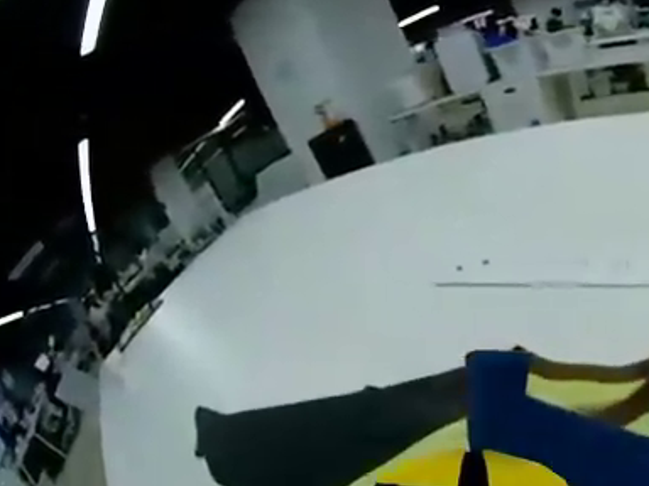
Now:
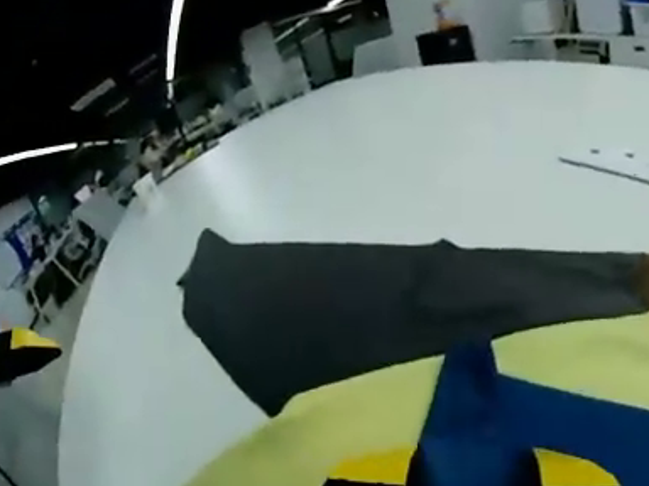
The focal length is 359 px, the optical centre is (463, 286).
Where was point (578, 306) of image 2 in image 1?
[455, 410]
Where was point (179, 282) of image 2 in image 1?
[197, 453]
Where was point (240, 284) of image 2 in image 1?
[245, 446]
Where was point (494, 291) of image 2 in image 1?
[405, 413]
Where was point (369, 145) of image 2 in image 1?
[296, 299]
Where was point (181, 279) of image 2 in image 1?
[197, 450]
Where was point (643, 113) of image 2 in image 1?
[502, 199]
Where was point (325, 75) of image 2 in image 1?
[234, 193]
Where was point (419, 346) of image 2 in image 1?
[372, 461]
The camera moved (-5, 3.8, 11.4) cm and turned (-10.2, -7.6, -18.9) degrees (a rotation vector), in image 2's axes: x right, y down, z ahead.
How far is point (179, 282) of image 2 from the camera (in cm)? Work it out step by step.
Match in image 1: (197, 453)
Lens distortion: too large to triangulate
Depth by eye ≈ 28.0 cm
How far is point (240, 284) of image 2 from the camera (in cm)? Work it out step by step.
Match in image 1: (245, 446)
Lens distortion: too large to triangulate
Depth by eye ≈ 24.9 cm
